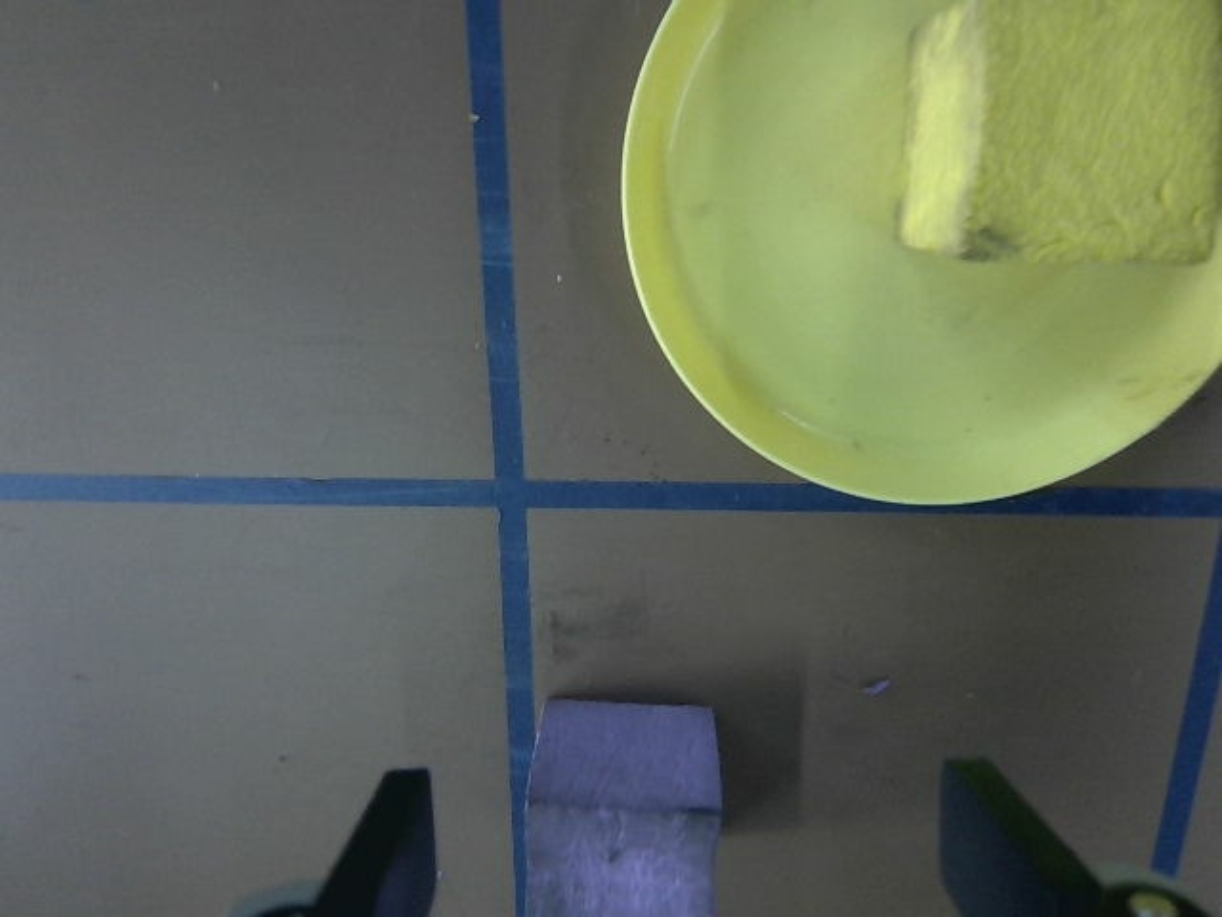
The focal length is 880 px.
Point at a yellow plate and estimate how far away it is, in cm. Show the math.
Location: (898, 373)
Edges: (654, 42), (1098, 459)
Apparent size = √((1098 - 654)² + (459 - 42)²) = 609 px
Physical size ≈ 17.8 cm
Distance = focal length · physical size / apparent size = 880 · 17.8 / 609 = 25.7 cm
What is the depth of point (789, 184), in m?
0.260
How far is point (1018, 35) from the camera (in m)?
0.193
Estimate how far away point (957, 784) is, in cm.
13.9
